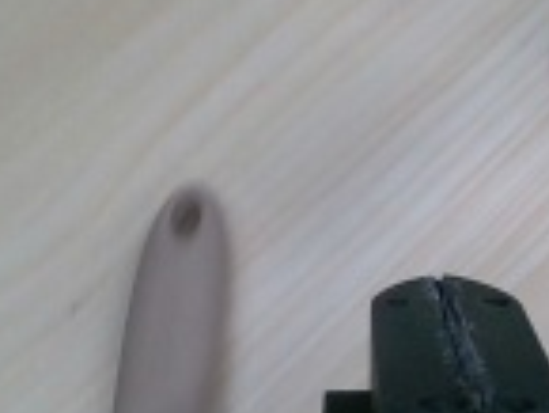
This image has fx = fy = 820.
The 3D distance between the pale handle @ 160,392 and the spot at 202,214 comes to 50 mm.
The z-distance from the camera to the spot at 202,214 is 226 mm.
The range from the camera to the pale handle @ 160,392 is 203 mm.
The photo places the spot at 444,392 at a depth of 82 mm.
Of the two, the spot at 274,89 and the spot at 524,293, the one nearest the camera is the spot at 524,293.
distance from the spot at 240,9 to the spot at 524,293 is roughly 123 mm
